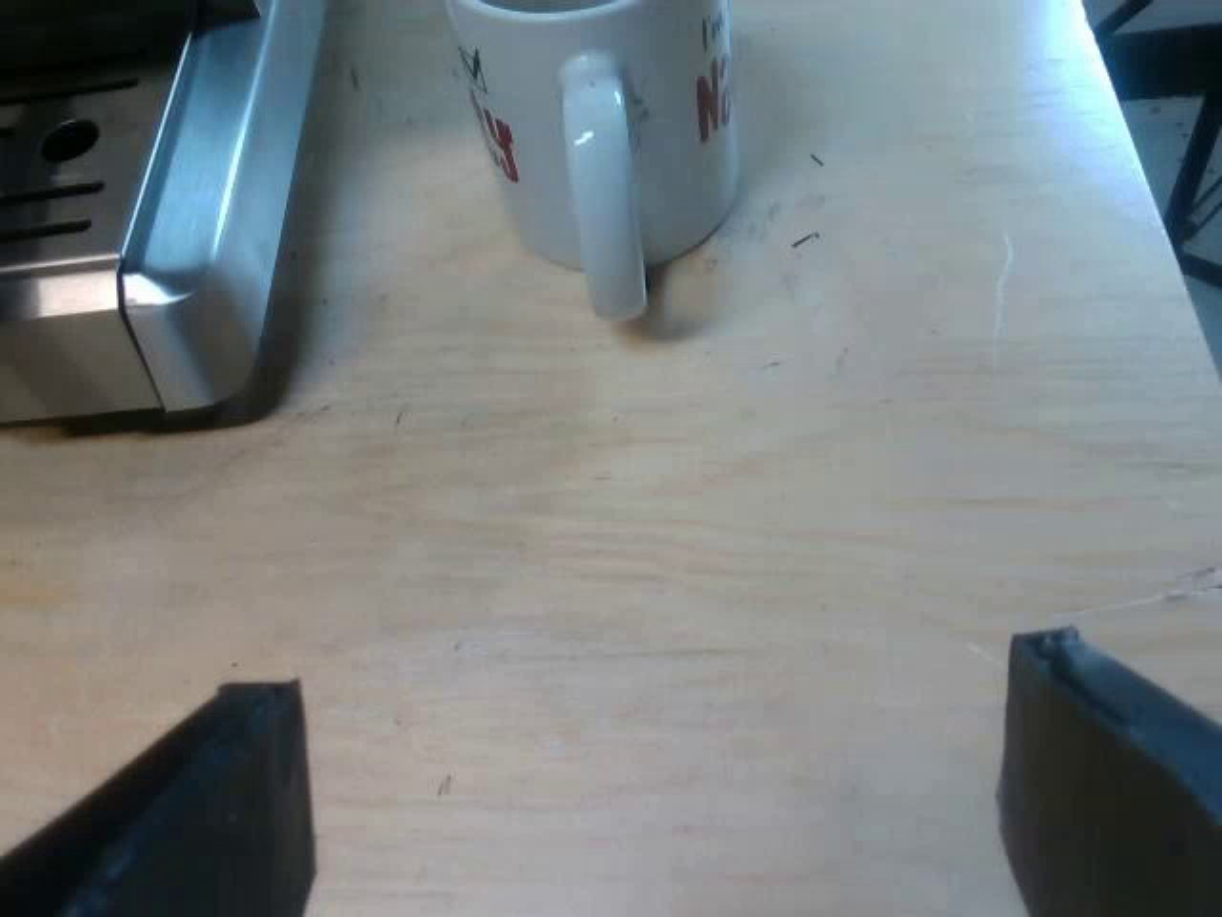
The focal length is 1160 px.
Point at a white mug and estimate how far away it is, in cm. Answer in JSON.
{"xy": [611, 134], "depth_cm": 29.8}
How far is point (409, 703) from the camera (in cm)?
30.3
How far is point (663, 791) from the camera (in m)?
0.281
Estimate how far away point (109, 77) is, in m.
0.377
